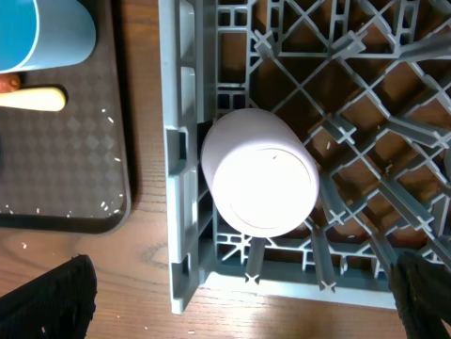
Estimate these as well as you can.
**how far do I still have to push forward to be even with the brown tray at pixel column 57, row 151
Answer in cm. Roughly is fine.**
22 centimeters

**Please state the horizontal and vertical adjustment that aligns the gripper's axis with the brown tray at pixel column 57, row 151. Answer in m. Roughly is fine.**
0.19 meters left, then 0.04 meters down

